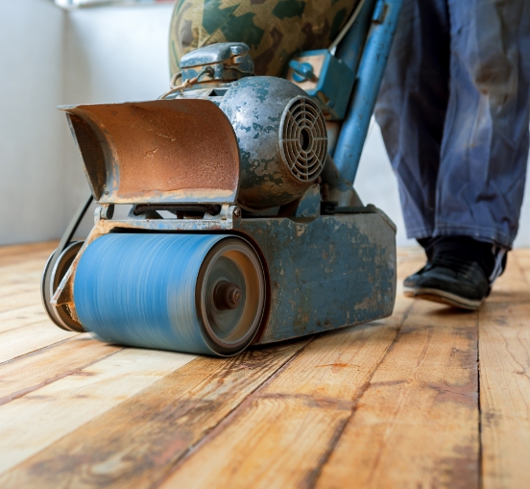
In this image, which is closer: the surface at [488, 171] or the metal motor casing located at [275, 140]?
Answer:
metal motor casing located at [275, 140]
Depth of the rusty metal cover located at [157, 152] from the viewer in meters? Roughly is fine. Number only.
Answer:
1.7
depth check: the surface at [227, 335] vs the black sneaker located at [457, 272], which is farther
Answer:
black sneaker located at [457, 272]
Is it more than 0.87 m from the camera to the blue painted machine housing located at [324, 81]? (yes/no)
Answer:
Yes.
